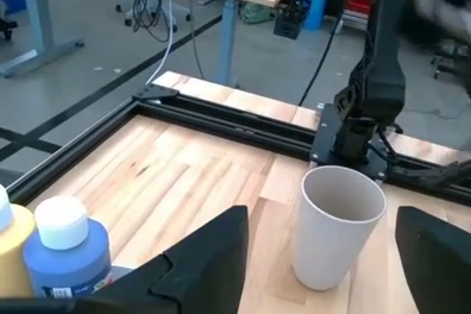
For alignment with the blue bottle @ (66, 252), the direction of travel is left.
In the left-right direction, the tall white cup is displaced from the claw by 4.5cm right.
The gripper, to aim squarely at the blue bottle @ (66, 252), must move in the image down.
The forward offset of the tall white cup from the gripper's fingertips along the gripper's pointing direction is 27.1cm.
